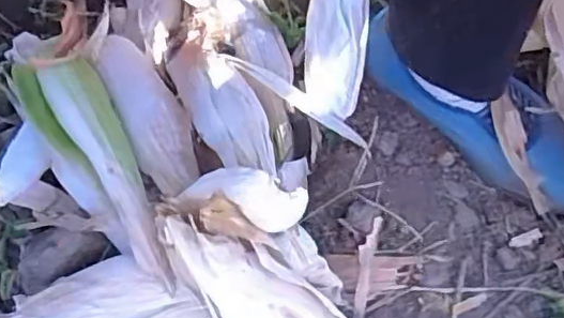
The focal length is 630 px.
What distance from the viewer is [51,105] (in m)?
0.512

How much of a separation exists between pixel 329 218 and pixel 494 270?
149 mm

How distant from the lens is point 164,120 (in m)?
0.518

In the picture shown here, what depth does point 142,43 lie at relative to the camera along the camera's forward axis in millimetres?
595

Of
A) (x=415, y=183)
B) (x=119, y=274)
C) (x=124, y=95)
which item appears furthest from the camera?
(x=415, y=183)

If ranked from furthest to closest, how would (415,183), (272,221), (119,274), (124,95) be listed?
(415,183), (124,95), (119,274), (272,221)

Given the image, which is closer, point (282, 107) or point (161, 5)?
point (282, 107)

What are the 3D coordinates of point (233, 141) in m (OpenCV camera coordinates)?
(-0.037, -0.013, 0.484)

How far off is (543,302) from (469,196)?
0.109 meters

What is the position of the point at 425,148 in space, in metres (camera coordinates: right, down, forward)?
(0.133, -0.010, 0.597)

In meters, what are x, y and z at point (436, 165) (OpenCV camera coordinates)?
(0.141, 0.006, 0.592)

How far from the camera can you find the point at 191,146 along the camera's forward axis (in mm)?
515

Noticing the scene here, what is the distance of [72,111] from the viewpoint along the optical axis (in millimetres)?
501

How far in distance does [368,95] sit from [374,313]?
196mm

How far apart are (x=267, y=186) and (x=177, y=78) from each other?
0.600 ft

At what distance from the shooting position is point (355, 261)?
0.552 metres

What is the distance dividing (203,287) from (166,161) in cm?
11.9

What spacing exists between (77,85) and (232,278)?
206 mm

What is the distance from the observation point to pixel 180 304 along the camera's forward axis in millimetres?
476

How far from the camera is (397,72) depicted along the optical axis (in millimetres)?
590

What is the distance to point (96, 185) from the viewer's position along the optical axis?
498 mm

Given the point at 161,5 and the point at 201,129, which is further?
the point at 161,5
